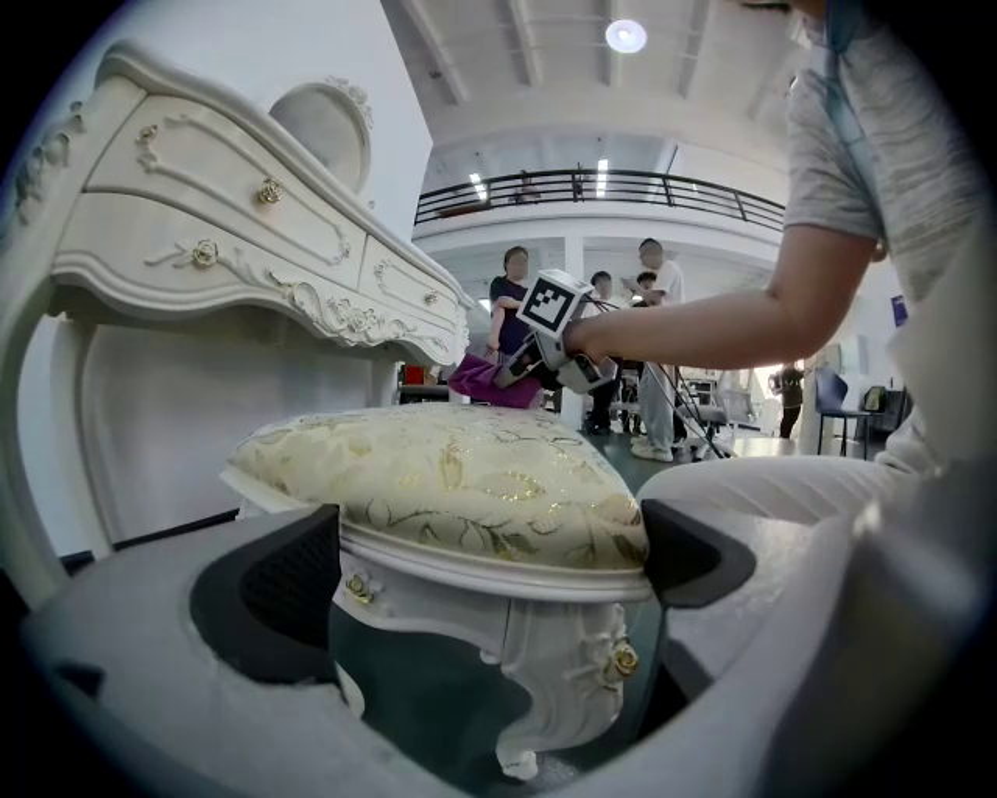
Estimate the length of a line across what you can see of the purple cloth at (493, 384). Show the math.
Actual size: about 13.9 cm
Endpoints: (455, 370), (534, 400)
Apparent size = sqrt((534 - 455)^2 + (400 - 370)^2) = 85 px
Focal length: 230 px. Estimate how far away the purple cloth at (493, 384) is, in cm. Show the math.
Depth = focal length * actual size / apparent size = 230 * 13.9 / 85 = 37.6 cm
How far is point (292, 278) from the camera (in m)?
0.23
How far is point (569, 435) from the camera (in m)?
0.16
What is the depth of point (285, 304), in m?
0.23
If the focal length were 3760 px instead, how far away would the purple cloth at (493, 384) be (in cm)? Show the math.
Depth = focal length * actual size / apparent size = 3760 * 13.9 / 85 = 614.9 cm
